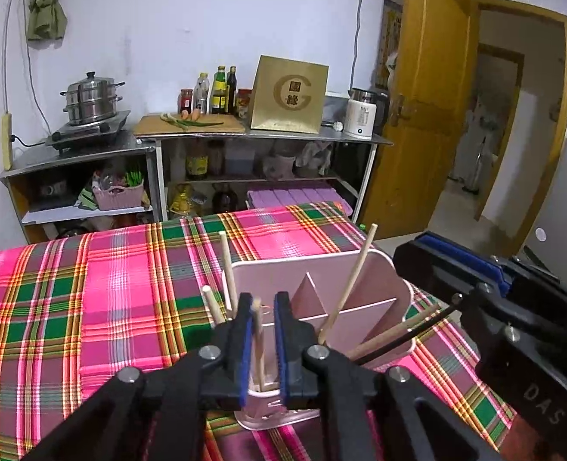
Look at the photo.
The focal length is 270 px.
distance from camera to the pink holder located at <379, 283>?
0.8 feet.
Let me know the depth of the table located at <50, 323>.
0.8 feet.
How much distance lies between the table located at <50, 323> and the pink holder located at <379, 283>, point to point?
1.3 feet.
